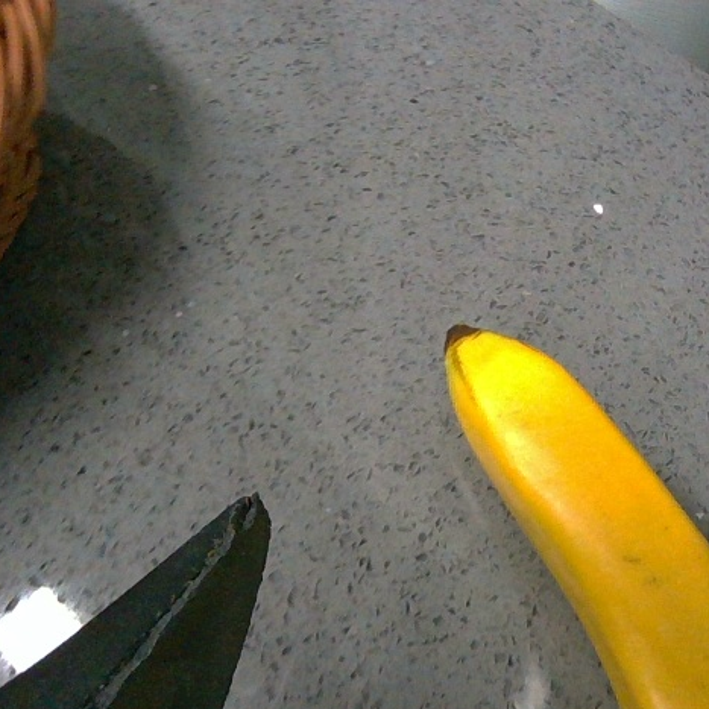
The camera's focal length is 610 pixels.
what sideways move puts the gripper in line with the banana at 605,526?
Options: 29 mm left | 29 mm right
29 mm right
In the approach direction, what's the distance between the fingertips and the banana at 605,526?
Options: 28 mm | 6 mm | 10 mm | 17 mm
28 mm
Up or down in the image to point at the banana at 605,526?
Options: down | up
down
